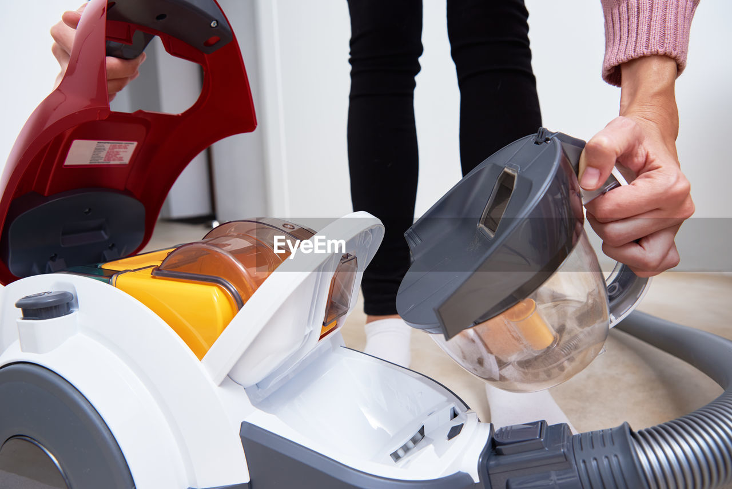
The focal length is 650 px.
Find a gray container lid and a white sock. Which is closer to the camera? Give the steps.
Gray container lid: at (493, 235), depth ≈ 50.8 cm
White sock: at (523, 408), depth ≈ 73.2 cm
Compare the depths: 50.8 < 73.2
Answer: gray container lid
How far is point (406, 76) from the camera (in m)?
0.915
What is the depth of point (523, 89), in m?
0.796
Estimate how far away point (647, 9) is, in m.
0.588
